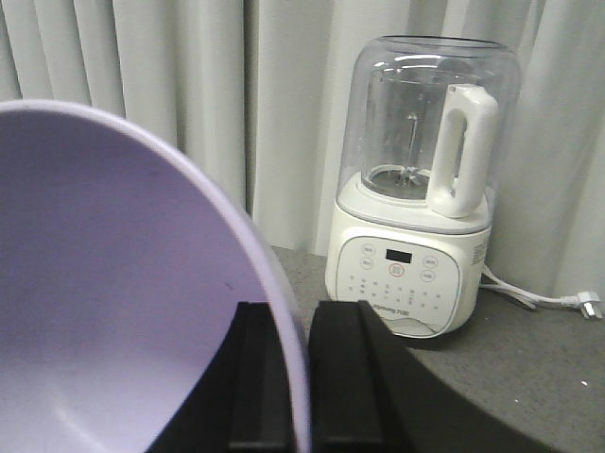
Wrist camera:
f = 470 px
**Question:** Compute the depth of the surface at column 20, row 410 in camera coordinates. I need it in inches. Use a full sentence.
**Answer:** Measured from the camera, the surface at column 20, row 410 is 6.1 in away.

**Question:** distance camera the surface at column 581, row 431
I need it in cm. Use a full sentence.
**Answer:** Relative to the camera, the surface at column 581, row 431 sits at a depth of 49.4 cm.

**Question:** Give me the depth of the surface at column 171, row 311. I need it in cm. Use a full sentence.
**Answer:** In camera coordinates, the surface at column 171, row 311 has a depth of 15.6 cm.

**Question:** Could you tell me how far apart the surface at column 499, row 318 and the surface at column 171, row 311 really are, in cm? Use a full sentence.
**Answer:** A string stretched from the surface at column 499, row 318 to the surface at column 171, row 311 would measure 61.5 cm.

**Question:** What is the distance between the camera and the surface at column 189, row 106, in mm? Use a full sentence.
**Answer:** The surface at column 189, row 106 is at a depth of 821 mm.

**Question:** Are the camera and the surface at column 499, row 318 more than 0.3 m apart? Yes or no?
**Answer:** yes

